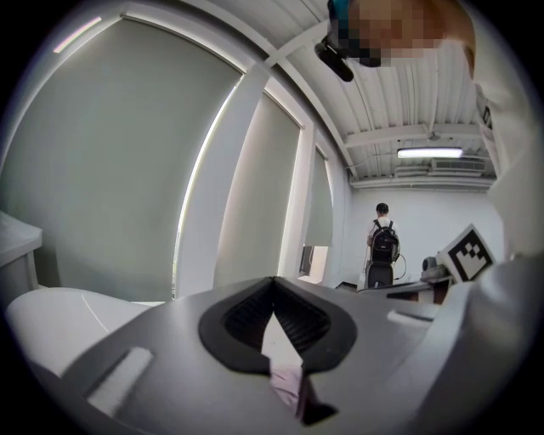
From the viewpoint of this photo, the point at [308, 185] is 1315 mm away.
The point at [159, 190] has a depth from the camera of 568 mm.
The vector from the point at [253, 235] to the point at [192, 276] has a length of 580 mm.
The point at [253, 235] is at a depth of 1083 mm.
